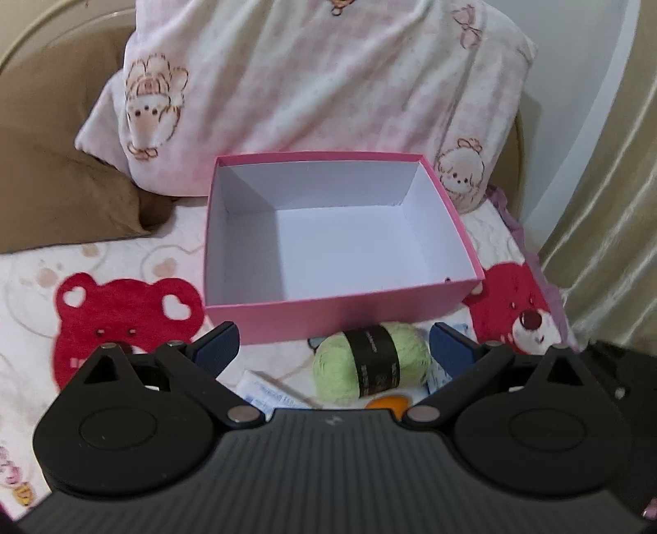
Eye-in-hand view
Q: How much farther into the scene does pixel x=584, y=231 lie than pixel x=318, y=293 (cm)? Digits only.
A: 18.9
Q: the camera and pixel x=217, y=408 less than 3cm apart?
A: No
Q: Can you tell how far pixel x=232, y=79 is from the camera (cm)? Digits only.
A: 33.3
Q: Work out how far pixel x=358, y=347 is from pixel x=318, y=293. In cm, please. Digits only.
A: 11.4
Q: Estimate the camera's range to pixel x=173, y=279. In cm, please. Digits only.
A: 36.8
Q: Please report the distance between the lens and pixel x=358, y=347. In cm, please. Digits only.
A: 28.2
